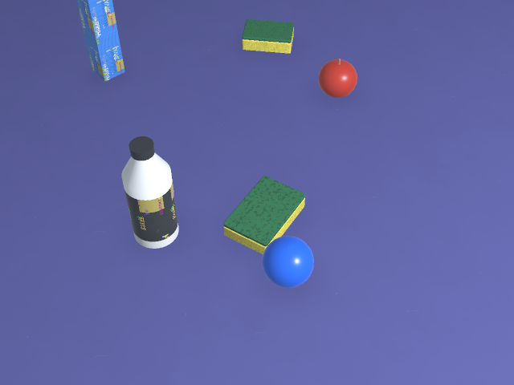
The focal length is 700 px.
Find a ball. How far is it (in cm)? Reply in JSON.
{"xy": [287, 261], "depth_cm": 86.1}
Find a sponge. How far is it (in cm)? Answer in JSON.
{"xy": [264, 214], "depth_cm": 95.7}
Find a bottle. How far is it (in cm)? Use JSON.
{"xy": [149, 195], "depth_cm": 87.1}
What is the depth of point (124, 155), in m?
1.073
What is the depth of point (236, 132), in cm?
110.6
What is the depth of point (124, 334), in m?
0.862
